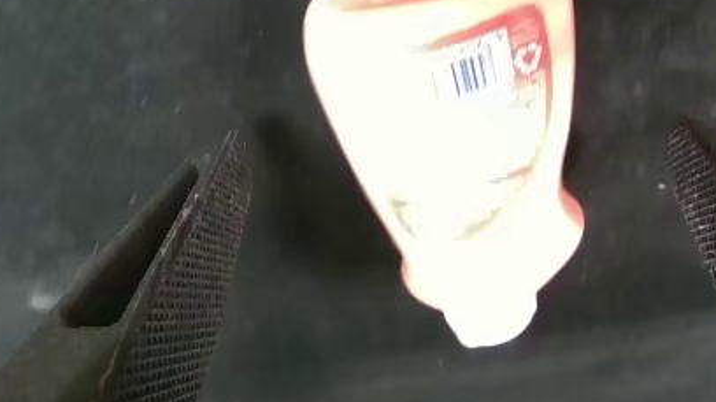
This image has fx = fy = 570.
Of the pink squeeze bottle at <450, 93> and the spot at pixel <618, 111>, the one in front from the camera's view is the pink squeeze bottle at <450, 93>.
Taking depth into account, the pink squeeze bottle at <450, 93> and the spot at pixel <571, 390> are 7.1 inches apart.
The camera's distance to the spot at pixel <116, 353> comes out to 3.0 inches.
